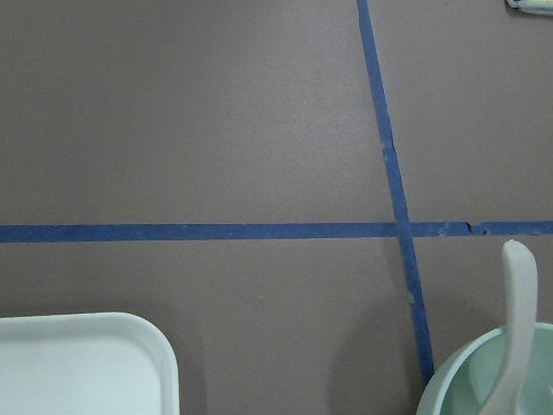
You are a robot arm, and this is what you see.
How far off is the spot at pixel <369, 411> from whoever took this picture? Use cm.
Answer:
The spot at pixel <369, 411> sits about 28 centimetres away.
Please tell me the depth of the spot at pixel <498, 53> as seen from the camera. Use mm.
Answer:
Close to 399 millimetres.
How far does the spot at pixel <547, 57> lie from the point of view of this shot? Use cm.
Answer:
The camera is 41 centimetres from the spot at pixel <547, 57>.
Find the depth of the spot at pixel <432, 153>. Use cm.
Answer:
35 centimetres.
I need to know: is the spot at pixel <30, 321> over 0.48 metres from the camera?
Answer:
No
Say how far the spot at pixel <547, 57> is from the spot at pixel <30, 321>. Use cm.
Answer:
roughly 42 centimetres
